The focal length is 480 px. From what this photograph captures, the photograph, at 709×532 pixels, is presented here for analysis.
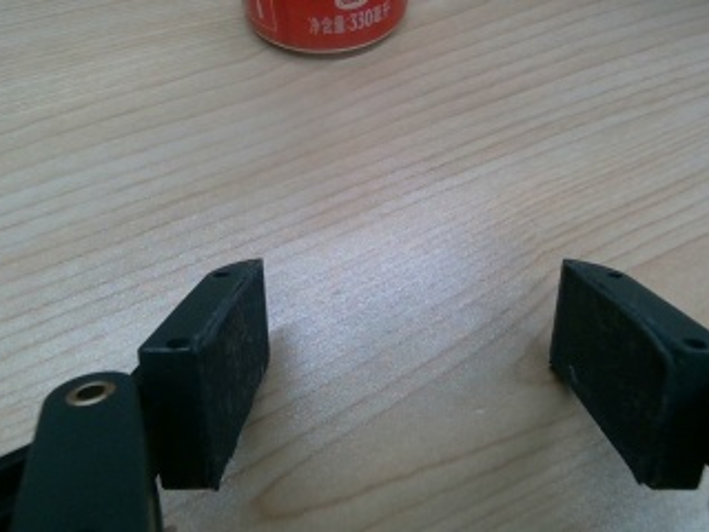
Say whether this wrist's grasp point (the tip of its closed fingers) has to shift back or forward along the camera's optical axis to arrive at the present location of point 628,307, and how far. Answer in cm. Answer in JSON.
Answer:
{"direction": "back", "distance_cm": 4.2}

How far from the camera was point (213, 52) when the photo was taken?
0.16 m

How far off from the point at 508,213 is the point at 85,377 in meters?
0.10

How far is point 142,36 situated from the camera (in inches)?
6.52

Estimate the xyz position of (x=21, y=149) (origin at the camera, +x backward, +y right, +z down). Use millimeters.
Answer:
(-140, -96, -34)

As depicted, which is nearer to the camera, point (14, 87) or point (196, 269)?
point (196, 269)

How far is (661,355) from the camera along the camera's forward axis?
63mm

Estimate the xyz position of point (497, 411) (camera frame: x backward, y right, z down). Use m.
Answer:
(-0.101, 0.030, 0.031)

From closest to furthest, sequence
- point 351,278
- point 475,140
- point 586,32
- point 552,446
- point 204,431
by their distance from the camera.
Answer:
point 204,431, point 552,446, point 351,278, point 475,140, point 586,32

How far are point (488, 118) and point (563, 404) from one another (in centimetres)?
8.5

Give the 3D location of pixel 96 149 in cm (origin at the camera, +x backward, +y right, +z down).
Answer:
(-14.0, -7.4, -3.4)

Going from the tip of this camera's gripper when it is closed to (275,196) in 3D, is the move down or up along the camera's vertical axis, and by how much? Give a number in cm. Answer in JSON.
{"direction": "up", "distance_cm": 2.6}

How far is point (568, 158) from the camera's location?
5.32 inches

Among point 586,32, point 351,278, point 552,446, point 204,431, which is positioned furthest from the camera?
point 586,32

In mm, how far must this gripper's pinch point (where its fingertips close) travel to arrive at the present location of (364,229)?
23

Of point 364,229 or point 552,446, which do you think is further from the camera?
point 364,229

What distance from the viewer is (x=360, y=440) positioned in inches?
3.90

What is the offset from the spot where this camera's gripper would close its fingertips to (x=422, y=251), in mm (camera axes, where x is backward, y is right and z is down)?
(-8, 5, -11)

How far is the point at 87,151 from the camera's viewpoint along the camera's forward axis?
14.0 centimetres

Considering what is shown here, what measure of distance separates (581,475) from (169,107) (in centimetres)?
14.6

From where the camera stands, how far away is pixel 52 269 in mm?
121

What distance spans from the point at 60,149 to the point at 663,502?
0.566ft

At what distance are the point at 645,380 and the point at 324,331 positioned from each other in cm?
6.5

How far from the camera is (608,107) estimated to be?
145 mm

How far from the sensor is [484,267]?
0.388ft

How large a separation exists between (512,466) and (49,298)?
11.2 centimetres

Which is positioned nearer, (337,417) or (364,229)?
(337,417)
